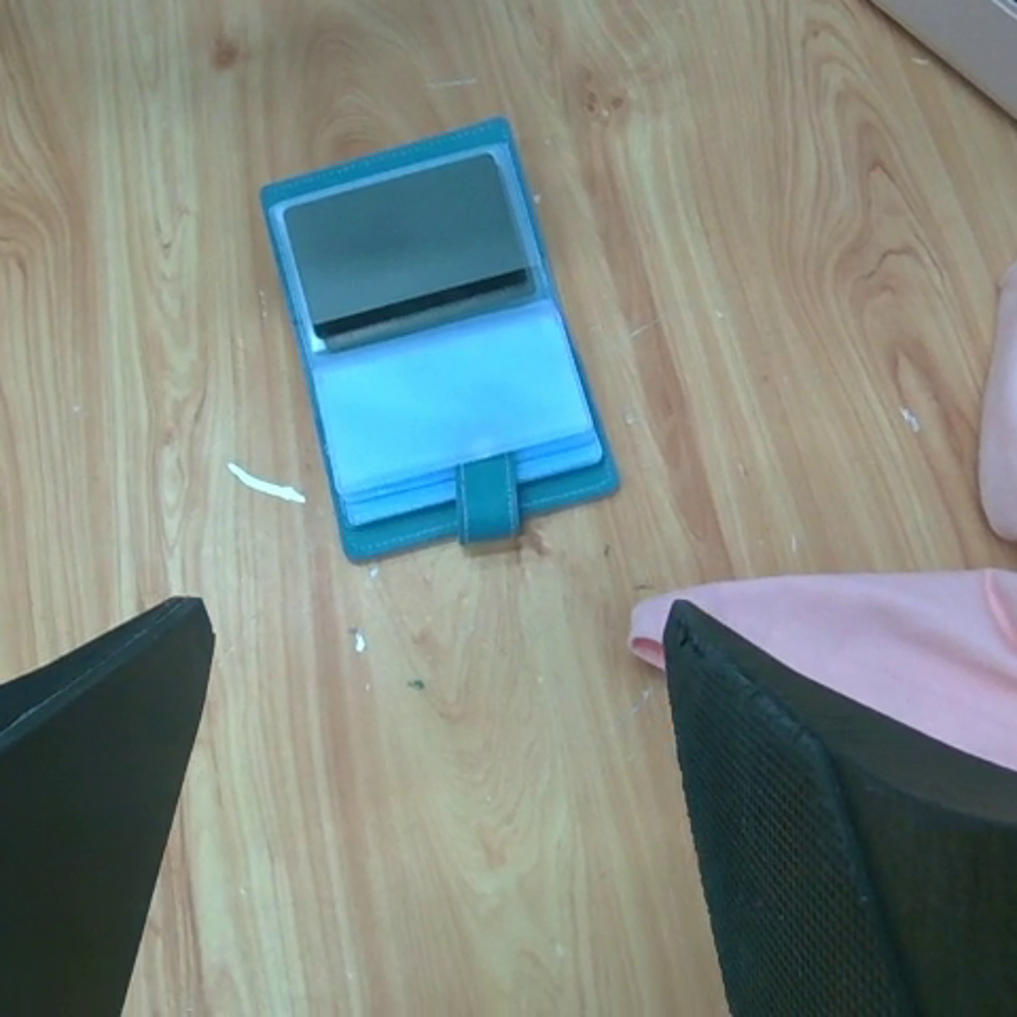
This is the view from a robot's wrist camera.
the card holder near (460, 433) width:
101 millimetres
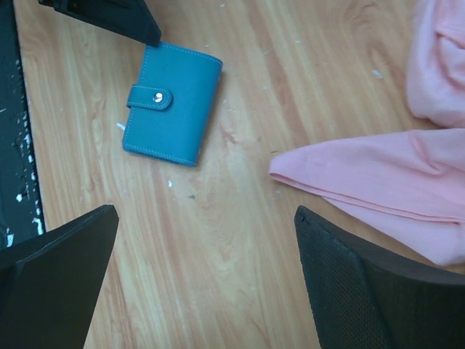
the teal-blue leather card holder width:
77 millimetres
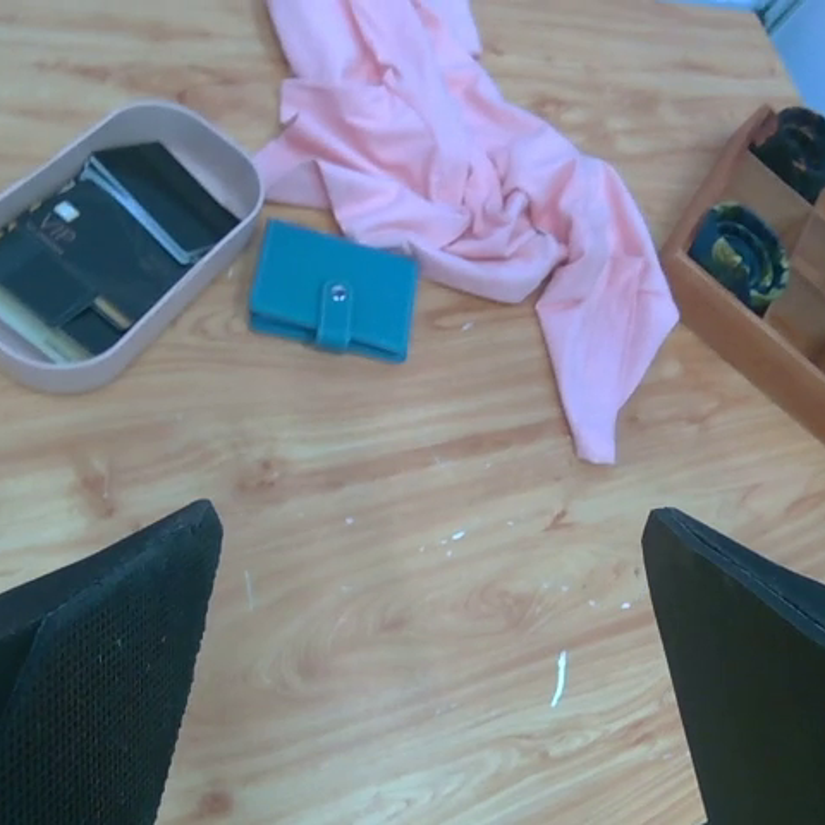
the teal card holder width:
102 millimetres
